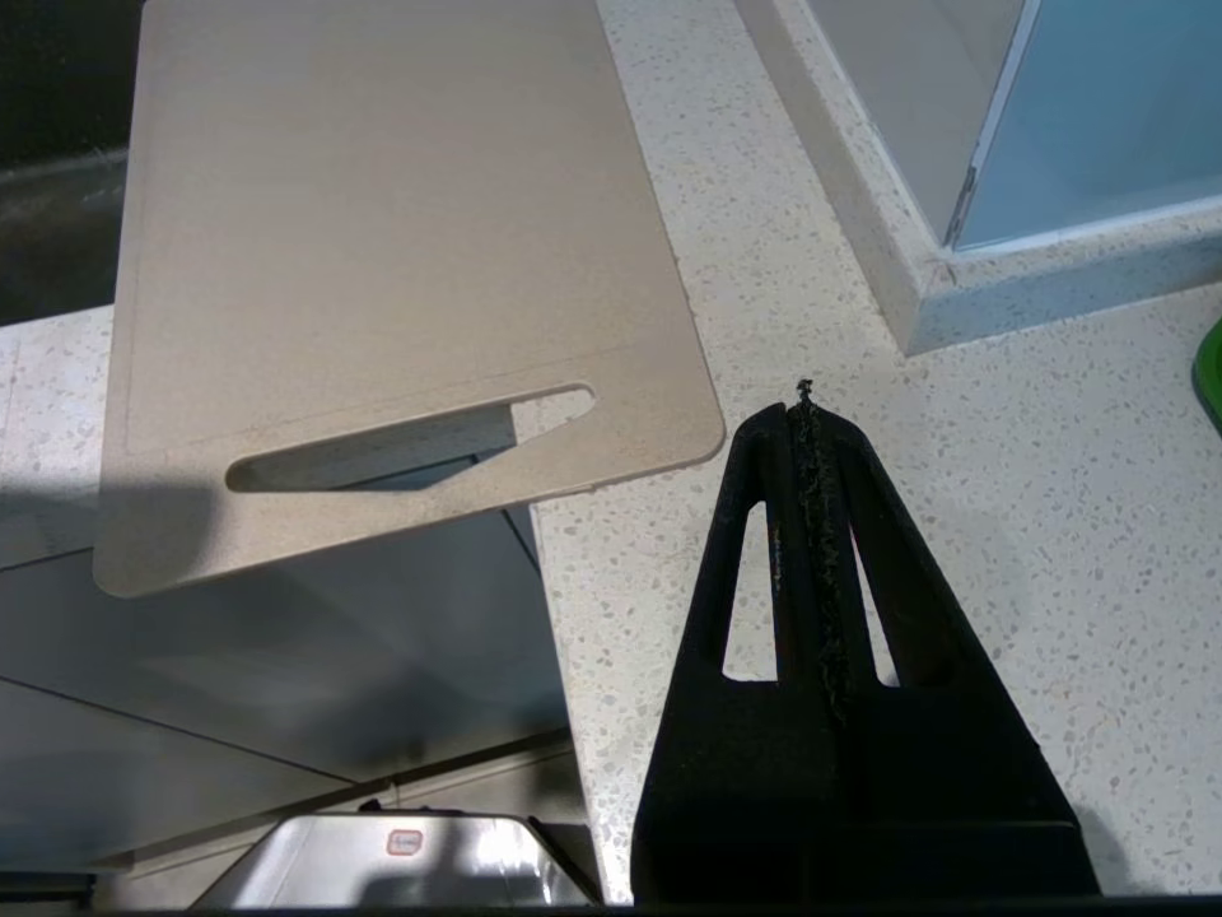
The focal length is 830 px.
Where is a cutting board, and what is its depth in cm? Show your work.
Pixel: (396, 269)
Edge pixels: (116, 304), (647, 179)
Apparent size = √((647 - 116)² + (304 - 179)²) = 546 px
Physical size ≈ 24.9 cm
Depth = focal length · physical size / apparent size = 830 · 24.9 / 546 = 37.9 cm
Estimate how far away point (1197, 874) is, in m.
0.26
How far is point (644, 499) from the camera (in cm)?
32.7
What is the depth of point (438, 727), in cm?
81.5
